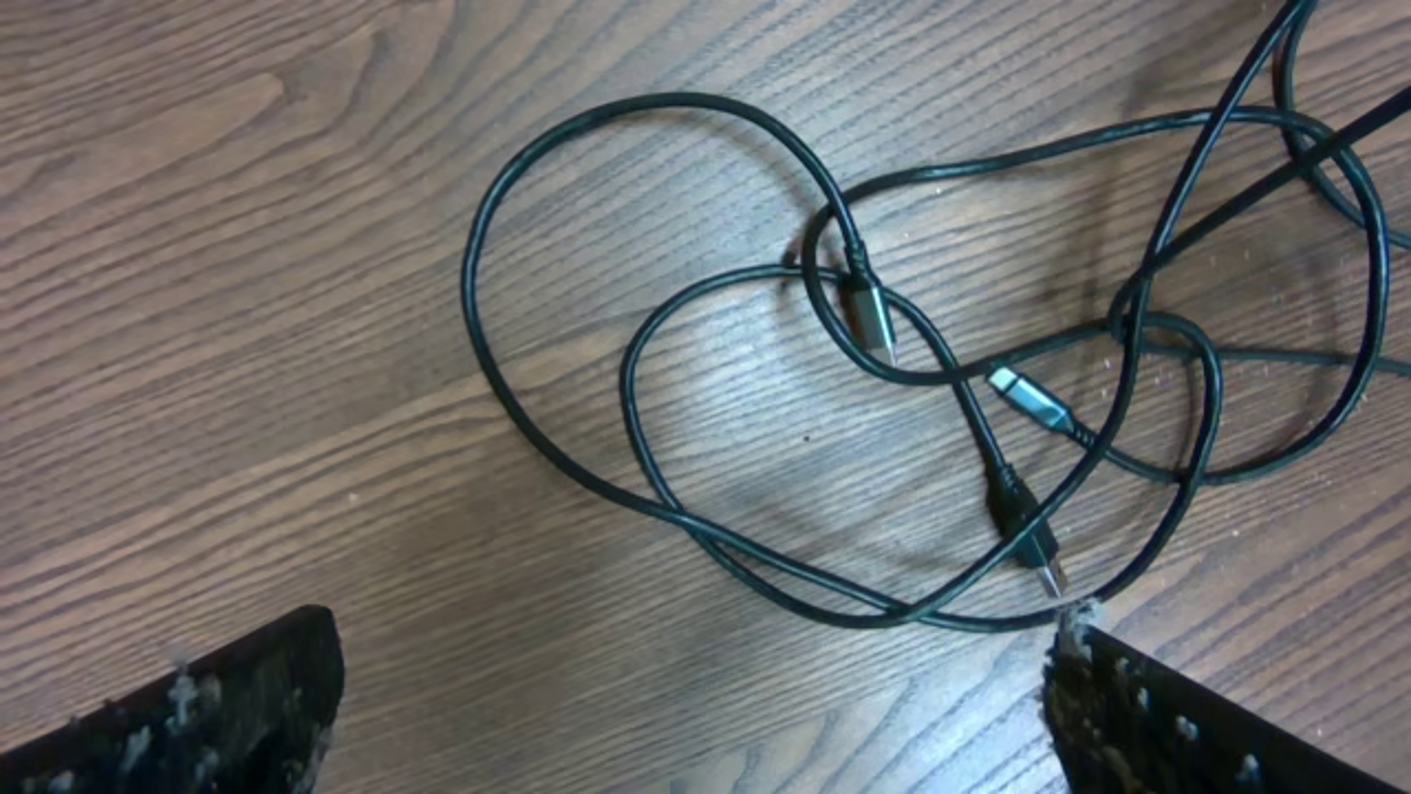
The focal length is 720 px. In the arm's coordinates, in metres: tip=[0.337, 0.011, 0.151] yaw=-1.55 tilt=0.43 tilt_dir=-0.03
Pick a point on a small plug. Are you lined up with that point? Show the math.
Small plug: pixel (1010, 497)
Where the gripper would land: (693, 484)
Gap right in the image ~ 0.110 m
Gap up in the image ~ -0.003 m
Image right, in the arm's axes = (cos(yaw), sin(yaw)) = (cos(-1.55), sin(-1.55)) = (0.021, -1.000)
Image up, in the arm's axes = (-sin(yaw), cos(yaw)) = (1.000, 0.021)
Move = gap right * image right + gap up * image up = 0.110 * (0.021, -1.000) + (-0.003) * (1.000, 0.021) = (-0.001, -0.110) m
New position = tip + move = (0.337, 0.011) + (-0.001, -0.110) = (0.336, -0.099) m
Length of the move = sqrt((-0.001)**2 + (-0.110)**2) = 0.110 m
Lined up (within 0.02 m)? 0.110 >= 0.02, so no
